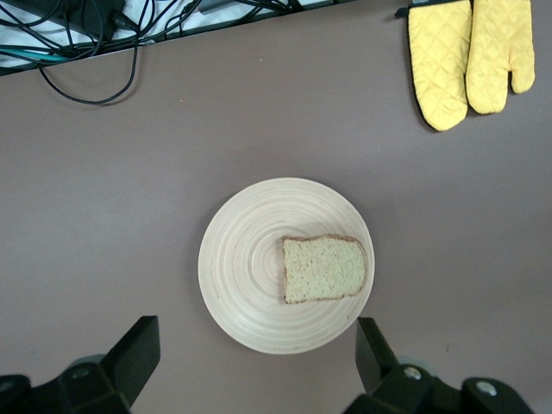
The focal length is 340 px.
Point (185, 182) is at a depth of 58 cm.
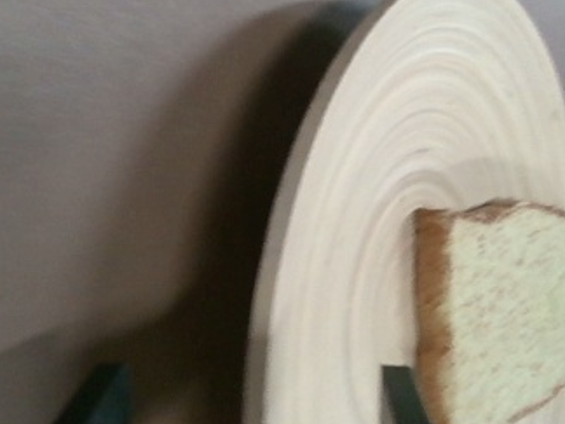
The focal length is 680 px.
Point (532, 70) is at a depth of 35 cm.
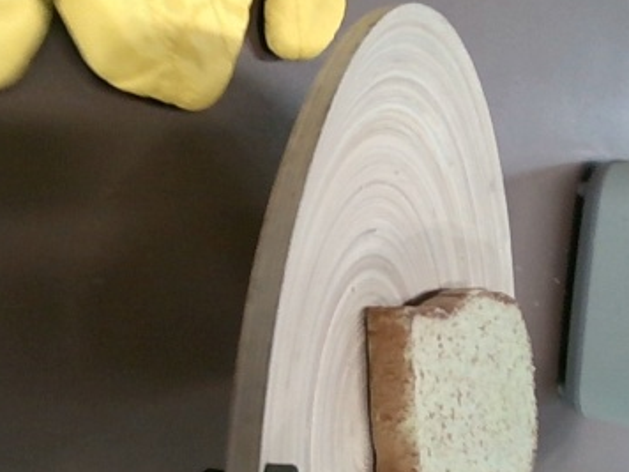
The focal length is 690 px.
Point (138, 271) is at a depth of 26 cm.
